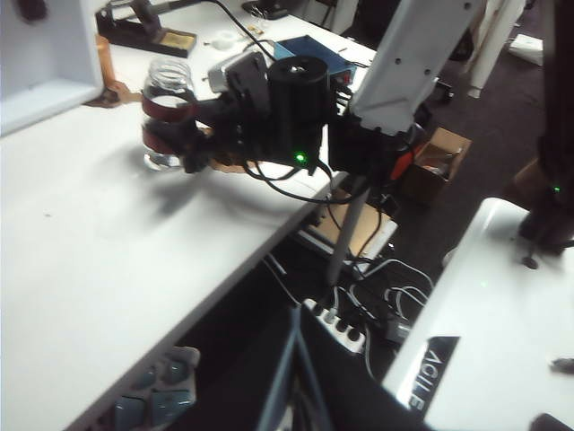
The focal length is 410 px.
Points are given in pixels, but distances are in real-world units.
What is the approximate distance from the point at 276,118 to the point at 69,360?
29.6cm

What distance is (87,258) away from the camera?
436mm

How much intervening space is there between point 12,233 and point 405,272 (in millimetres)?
1139

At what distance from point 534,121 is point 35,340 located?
8.017ft

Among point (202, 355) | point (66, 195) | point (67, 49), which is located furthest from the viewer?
point (202, 355)

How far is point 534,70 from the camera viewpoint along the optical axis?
2.65 m

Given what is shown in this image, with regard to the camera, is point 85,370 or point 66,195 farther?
point 66,195

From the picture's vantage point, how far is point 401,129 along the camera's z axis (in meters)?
0.39

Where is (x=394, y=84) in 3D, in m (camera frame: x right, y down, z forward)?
(0.088, -0.117, 0.362)

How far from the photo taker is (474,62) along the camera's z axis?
212.8 cm

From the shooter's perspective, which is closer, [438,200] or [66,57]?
[66,57]

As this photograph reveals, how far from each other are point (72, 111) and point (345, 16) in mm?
2210

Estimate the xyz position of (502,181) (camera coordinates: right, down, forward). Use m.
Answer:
(0.902, -0.152, 1.775)

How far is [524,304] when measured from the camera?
48.3 cm

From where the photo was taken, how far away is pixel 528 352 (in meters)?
0.44

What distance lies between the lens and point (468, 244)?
528 mm

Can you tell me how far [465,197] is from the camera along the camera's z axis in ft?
5.47

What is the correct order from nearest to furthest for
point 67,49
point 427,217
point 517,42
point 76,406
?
point 76,406 → point 67,49 → point 427,217 → point 517,42

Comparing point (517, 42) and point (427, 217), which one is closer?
point (427, 217)

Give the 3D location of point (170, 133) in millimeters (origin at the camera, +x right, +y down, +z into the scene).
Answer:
(-134, -90, 440)

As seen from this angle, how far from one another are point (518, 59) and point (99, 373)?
10.261 ft

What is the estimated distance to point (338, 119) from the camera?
16.05 inches

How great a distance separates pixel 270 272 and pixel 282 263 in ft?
0.20
